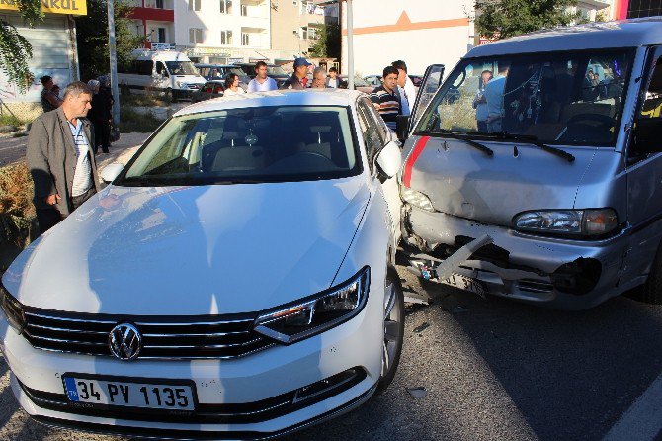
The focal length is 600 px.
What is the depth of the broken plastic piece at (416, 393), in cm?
347.5
